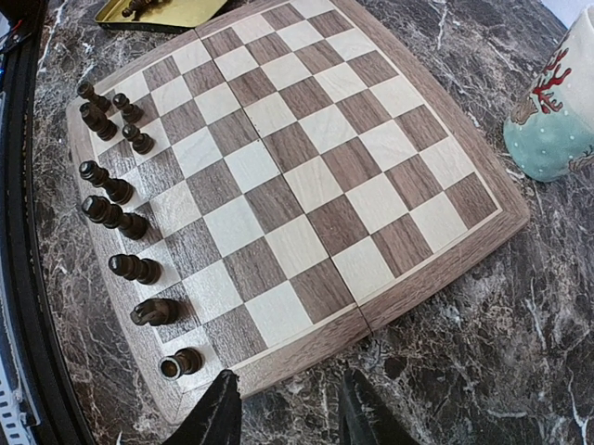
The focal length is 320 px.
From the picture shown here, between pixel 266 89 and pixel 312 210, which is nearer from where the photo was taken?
pixel 312 210

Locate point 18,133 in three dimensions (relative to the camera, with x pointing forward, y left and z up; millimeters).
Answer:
(264, 311, 103)

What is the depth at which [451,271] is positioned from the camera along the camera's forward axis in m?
0.18

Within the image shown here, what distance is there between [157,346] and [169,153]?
132 mm

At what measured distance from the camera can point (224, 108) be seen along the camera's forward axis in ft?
0.72

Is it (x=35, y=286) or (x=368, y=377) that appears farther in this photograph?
(x=35, y=286)

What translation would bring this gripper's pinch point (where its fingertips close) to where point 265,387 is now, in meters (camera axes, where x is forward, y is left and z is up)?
(0.077, 0.014, -0.044)

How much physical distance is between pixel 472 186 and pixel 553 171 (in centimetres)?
9.3

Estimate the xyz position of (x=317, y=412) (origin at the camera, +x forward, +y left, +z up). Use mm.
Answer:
(187, -20, -126)

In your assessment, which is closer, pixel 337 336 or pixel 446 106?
pixel 337 336

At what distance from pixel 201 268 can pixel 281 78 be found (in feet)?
0.49

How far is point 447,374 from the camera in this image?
0.616ft

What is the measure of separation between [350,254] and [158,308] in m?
0.11

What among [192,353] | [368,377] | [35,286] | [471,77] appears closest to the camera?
[192,353]

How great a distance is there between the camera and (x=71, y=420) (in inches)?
7.33

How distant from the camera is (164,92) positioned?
228 mm

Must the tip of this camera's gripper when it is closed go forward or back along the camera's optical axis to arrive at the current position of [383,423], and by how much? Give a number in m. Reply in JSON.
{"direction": "back", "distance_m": 0.031}

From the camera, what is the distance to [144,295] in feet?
0.62

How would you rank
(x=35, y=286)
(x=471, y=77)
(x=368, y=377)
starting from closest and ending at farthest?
(x=368, y=377) → (x=35, y=286) → (x=471, y=77)

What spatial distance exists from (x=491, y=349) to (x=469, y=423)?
0.06 metres

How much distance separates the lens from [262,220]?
0.20 m

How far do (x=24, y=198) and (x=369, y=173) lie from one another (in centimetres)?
32.0

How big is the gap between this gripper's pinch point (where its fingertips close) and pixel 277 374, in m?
0.09

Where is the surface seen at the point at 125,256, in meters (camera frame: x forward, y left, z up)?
(0.158, 0.089, -0.018)

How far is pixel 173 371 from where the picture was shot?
0.15 metres

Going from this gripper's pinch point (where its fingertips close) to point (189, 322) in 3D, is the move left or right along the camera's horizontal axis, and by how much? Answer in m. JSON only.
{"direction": "left", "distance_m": 0.061}

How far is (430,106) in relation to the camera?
20.7 centimetres
